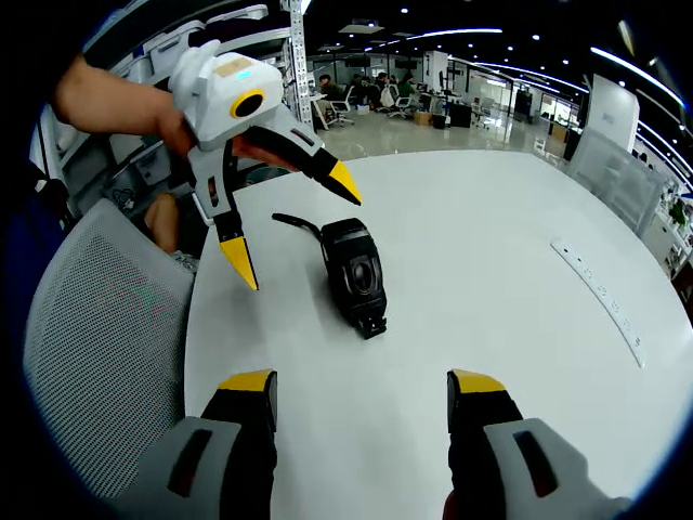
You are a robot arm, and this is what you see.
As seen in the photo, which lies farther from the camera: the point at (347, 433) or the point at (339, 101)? The point at (339, 101)
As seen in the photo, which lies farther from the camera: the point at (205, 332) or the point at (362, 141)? The point at (362, 141)
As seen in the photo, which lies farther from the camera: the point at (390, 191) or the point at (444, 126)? The point at (444, 126)
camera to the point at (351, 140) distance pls 11 ft
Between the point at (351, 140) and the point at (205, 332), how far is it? 13 ft
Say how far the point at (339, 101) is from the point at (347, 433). 16 ft
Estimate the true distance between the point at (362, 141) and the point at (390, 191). 11 ft
